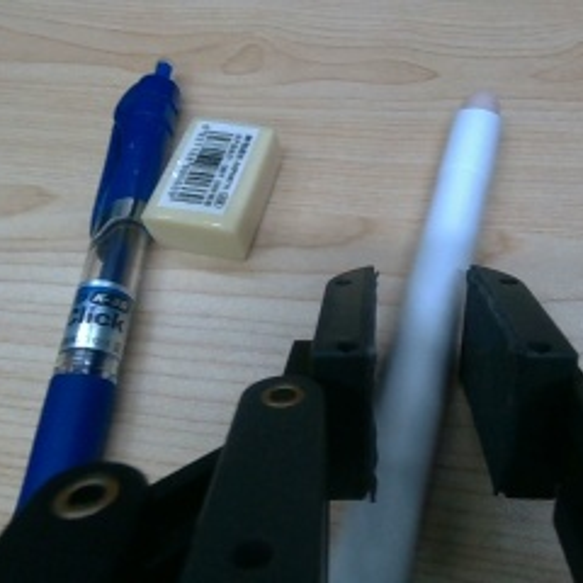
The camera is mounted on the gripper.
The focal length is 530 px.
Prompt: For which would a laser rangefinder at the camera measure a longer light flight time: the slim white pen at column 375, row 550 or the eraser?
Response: the eraser

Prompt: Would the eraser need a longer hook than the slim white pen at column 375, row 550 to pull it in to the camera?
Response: yes

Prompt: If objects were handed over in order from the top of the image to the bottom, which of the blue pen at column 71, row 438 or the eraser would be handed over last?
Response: the blue pen

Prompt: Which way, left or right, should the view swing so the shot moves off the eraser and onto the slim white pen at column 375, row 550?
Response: right

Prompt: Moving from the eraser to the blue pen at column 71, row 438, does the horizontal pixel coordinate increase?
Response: no

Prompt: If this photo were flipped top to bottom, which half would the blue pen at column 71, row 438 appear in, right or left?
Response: left

